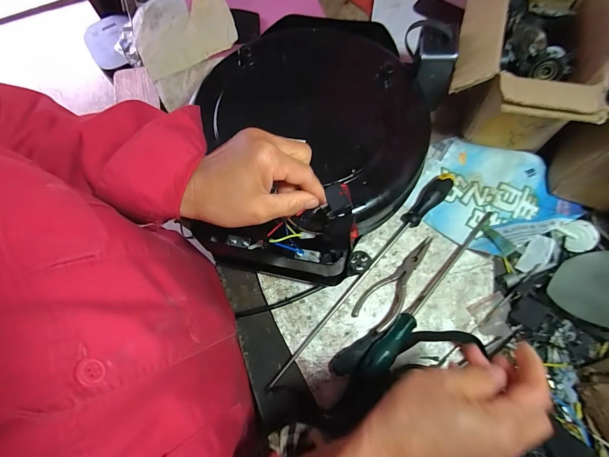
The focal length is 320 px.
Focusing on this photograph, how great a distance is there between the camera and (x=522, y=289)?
0.416m

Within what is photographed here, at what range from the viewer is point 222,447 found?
0.763ft

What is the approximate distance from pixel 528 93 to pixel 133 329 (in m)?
0.435

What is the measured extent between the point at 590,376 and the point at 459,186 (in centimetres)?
27.9

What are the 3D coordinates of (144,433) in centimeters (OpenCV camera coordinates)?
(-9.3, 11.9, 18.7)

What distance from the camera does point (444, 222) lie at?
0.473 meters

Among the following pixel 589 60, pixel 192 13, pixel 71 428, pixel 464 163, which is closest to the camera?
pixel 71 428

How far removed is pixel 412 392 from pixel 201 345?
0.174 m

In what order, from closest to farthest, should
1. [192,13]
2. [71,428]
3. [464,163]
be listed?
[71,428]
[464,163]
[192,13]

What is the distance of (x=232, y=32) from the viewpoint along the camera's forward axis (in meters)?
0.577

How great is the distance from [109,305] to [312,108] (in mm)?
312

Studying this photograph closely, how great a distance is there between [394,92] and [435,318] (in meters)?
0.307

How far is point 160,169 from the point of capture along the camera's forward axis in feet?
0.855

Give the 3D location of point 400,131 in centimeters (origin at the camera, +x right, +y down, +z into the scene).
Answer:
(12.4, -12.5, 41.5)

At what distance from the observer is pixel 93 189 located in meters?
0.258

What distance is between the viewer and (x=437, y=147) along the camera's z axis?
1.685 feet

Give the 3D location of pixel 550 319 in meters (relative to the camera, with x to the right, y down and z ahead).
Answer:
(0.315, 0.116, 0.412)

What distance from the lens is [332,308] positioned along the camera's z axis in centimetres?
44.1

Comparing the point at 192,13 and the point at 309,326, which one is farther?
the point at 192,13

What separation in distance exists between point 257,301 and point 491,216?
35.6 centimetres

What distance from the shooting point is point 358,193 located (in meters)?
0.379

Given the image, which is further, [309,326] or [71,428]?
[309,326]

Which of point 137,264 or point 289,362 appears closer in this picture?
point 137,264
